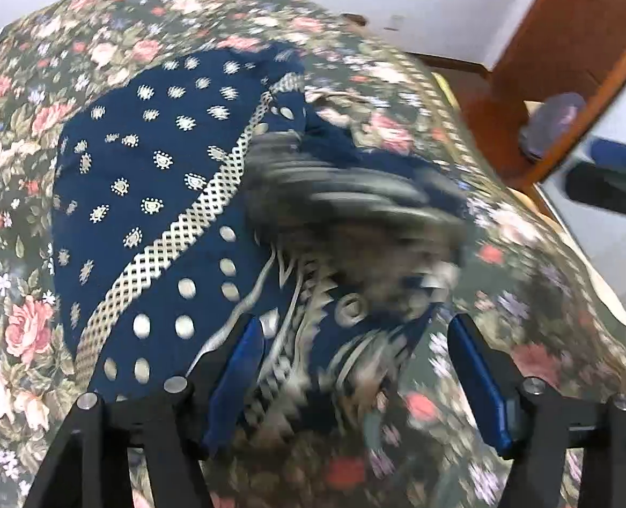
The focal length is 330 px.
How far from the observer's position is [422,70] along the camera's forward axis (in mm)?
427

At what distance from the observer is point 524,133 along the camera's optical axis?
1.385m

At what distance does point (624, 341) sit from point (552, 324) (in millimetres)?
128

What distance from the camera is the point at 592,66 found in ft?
3.513

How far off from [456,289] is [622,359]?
0.219m

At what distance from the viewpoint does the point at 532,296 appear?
0.807 feet

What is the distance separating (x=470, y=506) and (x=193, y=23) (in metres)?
0.647

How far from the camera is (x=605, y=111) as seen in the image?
746 mm

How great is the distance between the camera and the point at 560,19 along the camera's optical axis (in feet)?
3.663

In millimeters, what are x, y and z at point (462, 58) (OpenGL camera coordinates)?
(947, 1289, -1726)

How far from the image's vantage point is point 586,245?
38.86 inches

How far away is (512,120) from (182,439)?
210.5 centimetres

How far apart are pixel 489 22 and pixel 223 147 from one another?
2205 millimetres

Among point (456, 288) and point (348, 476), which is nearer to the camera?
point (348, 476)

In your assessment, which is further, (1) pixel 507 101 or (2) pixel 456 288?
(1) pixel 507 101

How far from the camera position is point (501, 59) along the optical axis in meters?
1.632

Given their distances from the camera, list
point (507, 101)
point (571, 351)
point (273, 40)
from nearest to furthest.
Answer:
point (571, 351) → point (273, 40) → point (507, 101)

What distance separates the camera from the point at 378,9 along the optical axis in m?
1.292

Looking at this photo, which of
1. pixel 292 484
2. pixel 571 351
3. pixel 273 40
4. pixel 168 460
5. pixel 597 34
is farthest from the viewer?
pixel 597 34

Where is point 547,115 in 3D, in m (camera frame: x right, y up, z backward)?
(1.197, 0.713, -1.275)

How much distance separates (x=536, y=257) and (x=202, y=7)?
0.613 metres

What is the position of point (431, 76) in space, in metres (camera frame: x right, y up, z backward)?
(0.173, 0.268, -0.423)
